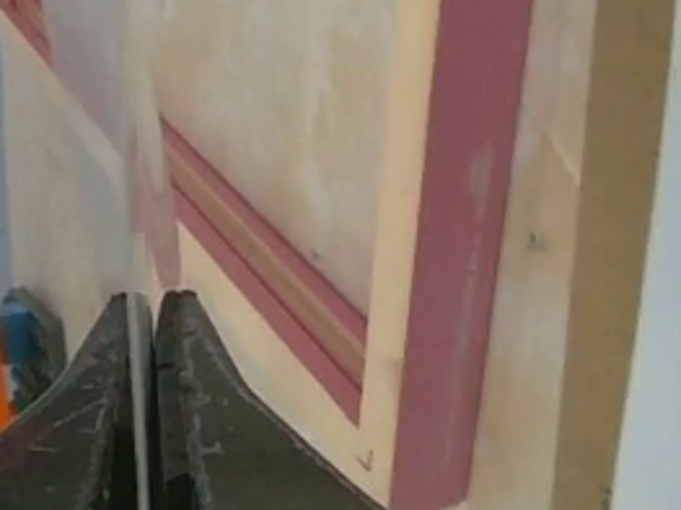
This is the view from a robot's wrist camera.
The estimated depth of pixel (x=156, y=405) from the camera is 10.4 centimeters.
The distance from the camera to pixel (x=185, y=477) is 8.7 centimeters.
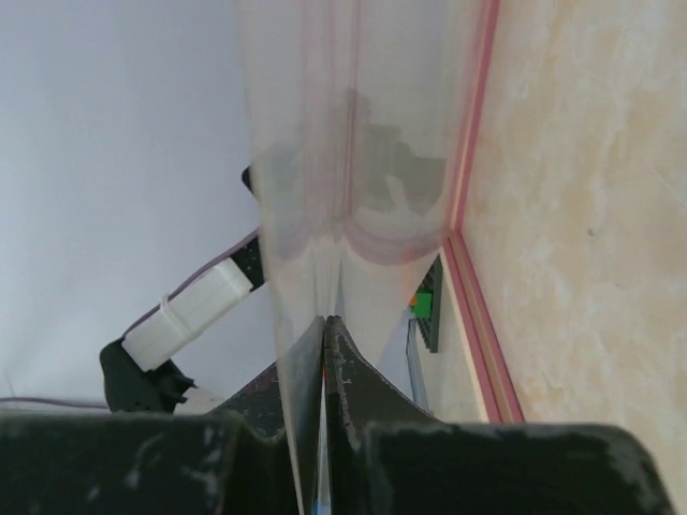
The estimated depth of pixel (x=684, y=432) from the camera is 15.3 centimeters.
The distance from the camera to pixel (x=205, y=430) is 3.2 centimeters.
